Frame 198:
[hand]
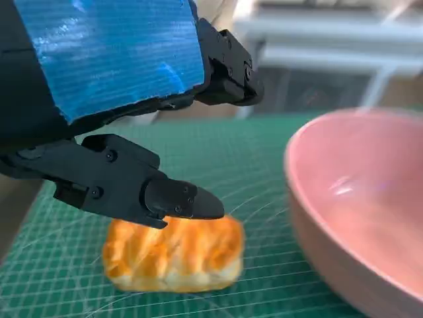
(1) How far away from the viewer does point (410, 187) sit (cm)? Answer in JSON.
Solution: {"result_cm": 24.8}
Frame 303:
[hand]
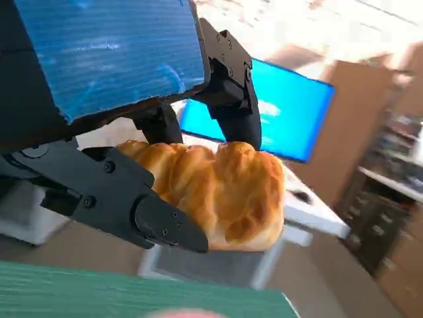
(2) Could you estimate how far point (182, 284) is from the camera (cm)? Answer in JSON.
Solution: {"result_cm": 44.3}
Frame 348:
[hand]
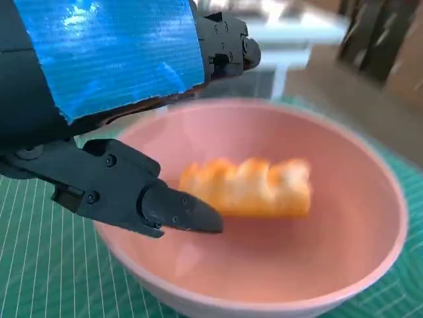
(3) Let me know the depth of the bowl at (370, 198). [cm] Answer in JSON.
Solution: {"result_cm": 17.1}
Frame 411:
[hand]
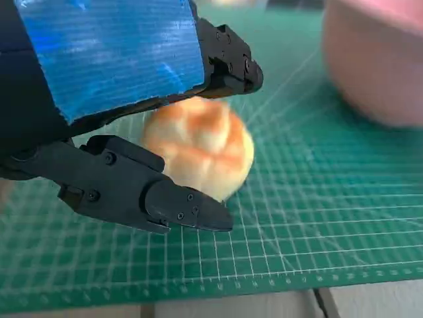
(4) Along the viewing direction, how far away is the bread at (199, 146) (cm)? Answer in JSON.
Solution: {"result_cm": 13.4}
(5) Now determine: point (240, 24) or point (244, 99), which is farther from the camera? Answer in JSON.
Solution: {"result": "point (240, 24)"}
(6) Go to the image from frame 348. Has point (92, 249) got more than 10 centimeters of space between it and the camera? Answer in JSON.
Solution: {"result": true}
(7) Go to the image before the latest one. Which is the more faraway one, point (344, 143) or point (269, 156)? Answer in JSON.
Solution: {"result": "point (269, 156)"}
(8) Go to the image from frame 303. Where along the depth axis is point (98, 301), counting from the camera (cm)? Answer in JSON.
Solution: {"result_cm": 35.2}
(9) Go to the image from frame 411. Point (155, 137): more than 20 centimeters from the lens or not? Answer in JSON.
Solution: {"result": false}
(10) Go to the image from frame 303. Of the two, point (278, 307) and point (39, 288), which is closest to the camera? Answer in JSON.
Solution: {"result": "point (39, 288)"}
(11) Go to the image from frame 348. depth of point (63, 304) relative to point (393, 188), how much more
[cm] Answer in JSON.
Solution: {"result_cm": 3.5}
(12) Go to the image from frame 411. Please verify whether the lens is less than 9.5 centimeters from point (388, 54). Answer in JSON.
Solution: {"result": false}
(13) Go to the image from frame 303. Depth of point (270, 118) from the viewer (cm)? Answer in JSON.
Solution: {"result_cm": 100.5}
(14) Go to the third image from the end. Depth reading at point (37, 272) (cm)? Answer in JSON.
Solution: {"result_cm": 36.1}
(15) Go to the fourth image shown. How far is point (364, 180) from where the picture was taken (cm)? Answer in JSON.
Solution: {"result_cm": 19.8}
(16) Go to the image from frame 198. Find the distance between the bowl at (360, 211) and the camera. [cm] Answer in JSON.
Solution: {"result_cm": 25.9}
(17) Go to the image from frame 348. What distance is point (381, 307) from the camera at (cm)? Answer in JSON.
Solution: {"result_cm": 19.0}
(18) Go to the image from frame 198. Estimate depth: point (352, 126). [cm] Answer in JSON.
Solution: {"result_cm": 25.2}
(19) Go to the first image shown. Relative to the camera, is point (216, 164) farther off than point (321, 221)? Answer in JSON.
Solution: {"result": true}
